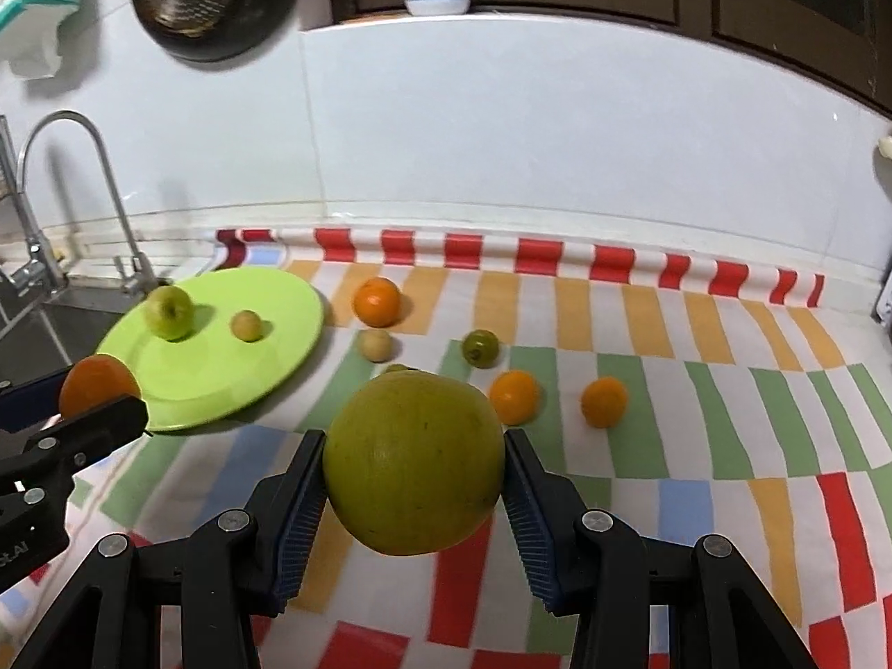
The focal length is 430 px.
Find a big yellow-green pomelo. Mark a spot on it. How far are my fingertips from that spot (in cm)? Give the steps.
Where the fingertips would meet: at (418, 442), depth ≈ 12.9 cm
Big yellow-green pomelo: at (414, 452), depth ≈ 9.2 cm
Ahead = object depth - fingertip depth = 9.2 - 12.9 = -3.7 cm
Right of the fingertips ≈ -0.1 cm
Down from the fingertips ≈ -0.8 cm
Straight-line distance = √(ahead² + right² + down²) = √((-3.7)² + (-0.1)² + (-0.8)²) = 3.8 cm
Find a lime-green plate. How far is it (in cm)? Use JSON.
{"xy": [194, 380], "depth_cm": 30.7}
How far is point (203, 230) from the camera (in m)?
0.482
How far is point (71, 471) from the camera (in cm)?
10.4
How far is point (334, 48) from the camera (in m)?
0.336
